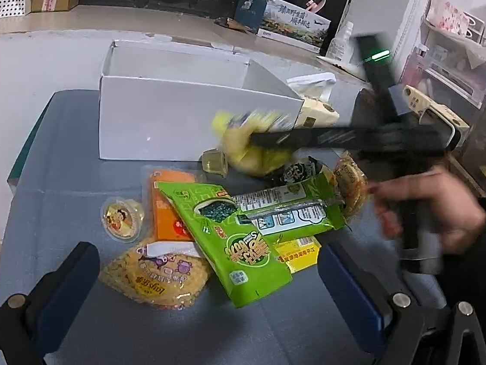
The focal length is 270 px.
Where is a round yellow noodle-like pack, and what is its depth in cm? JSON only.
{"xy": [155, 277], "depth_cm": 21.2}
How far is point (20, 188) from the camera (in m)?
0.263
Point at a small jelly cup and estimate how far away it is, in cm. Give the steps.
Pixel: (122, 217)
Edge pixels: (115, 240), (127, 198)
Size in pixels = √((127 - 115)² + (240 - 198)²) = 44 px
Physical size ≈ 4.4 cm
Distance = focal length · physical size / size in pixels = 270 · 4.4 / 44 = 27.0 cm
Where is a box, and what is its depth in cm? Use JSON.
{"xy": [172, 114], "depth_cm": 32.8}
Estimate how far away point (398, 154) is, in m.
0.164
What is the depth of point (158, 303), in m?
0.194
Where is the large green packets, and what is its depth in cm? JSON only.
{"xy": [236, 238], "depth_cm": 23.7}
